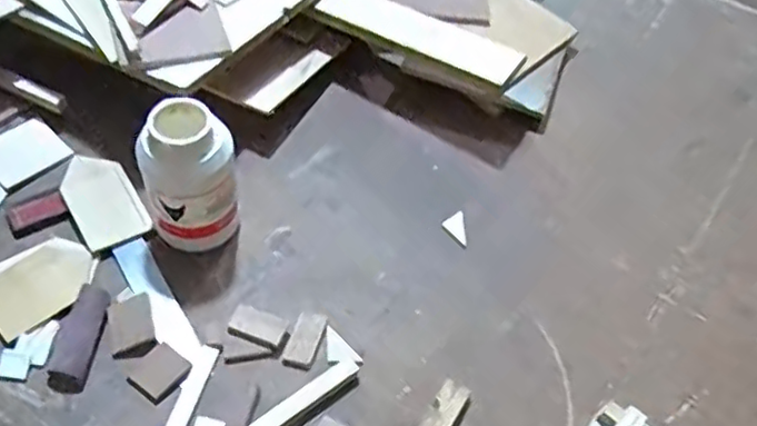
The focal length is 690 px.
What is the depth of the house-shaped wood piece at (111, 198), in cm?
81.1
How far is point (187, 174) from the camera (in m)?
0.685
